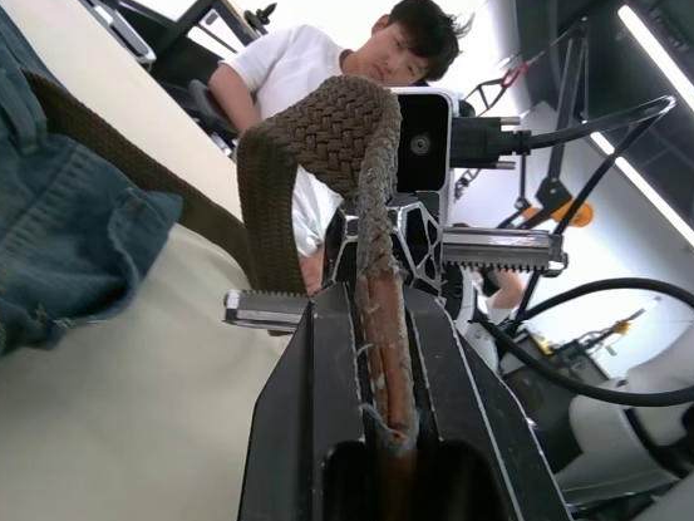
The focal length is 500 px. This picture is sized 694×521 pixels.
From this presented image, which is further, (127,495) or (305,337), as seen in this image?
(127,495)

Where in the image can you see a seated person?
[303,74]

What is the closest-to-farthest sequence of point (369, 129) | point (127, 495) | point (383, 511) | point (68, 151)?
1. point (383, 511)
2. point (369, 129)
3. point (127, 495)
4. point (68, 151)

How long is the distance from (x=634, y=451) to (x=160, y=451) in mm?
276

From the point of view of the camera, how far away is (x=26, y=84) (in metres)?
0.293

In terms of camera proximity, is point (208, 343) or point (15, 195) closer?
point (15, 195)

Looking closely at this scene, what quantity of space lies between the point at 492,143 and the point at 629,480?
23.4 centimetres

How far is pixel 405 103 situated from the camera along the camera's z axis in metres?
0.213

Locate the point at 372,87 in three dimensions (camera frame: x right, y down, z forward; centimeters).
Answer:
(0.6, -4.5, 13.0)

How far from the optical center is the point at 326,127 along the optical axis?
0.129m

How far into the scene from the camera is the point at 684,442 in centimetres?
29.4

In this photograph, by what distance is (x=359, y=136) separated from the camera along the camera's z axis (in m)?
0.124

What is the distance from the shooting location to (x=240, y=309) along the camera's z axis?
6.57 inches

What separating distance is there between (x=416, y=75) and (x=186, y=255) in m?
0.897

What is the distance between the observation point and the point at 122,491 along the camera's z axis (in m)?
0.195

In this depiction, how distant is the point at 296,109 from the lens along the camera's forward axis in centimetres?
14.2

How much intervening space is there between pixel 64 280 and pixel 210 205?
183 mm

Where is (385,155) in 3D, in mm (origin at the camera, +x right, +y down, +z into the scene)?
(9, -24, 114)
